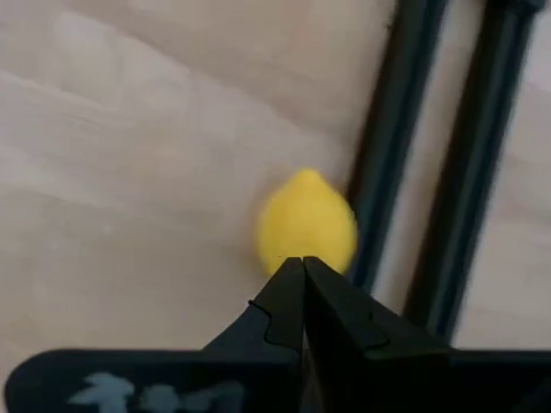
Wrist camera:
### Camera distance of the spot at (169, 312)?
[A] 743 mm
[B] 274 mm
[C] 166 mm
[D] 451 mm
C

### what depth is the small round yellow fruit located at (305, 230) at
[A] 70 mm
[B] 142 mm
B

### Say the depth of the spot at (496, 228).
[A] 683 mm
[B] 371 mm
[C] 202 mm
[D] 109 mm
C

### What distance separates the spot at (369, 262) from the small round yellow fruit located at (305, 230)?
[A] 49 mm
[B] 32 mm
A

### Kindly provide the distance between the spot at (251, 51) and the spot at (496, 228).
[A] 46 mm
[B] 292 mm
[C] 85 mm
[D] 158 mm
D

